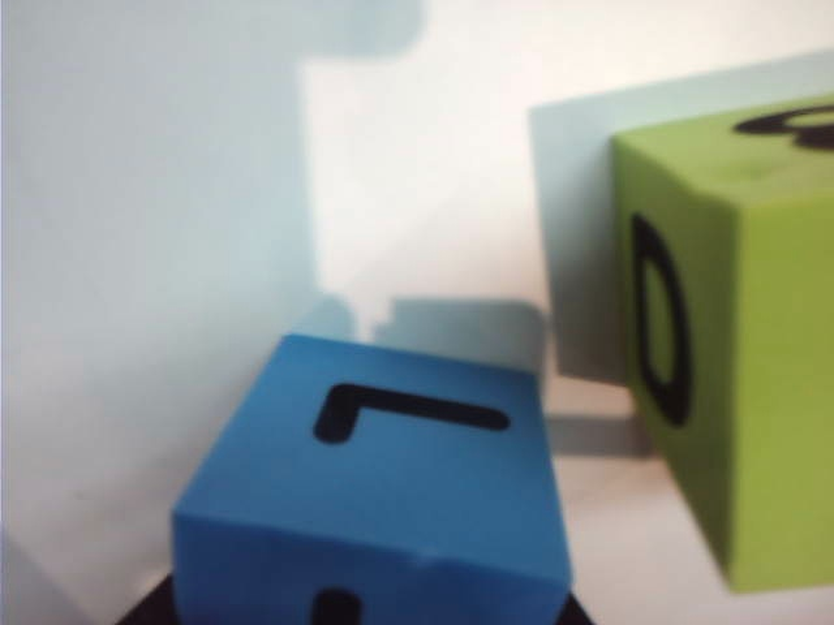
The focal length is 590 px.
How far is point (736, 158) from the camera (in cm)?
7.0
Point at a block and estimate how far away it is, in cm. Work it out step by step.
Pixel: (374, 488)
Opposite edges: (193, 480), (553, 480)
Size in the image = 553 - 193 = 360 px
Actual size ~ 4.8 cm
Distance = focal length * actual size / size in the image = 590 * 4.8 / 360 = 7.9 cm
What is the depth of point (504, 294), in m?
0.114
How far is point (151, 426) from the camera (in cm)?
12.8
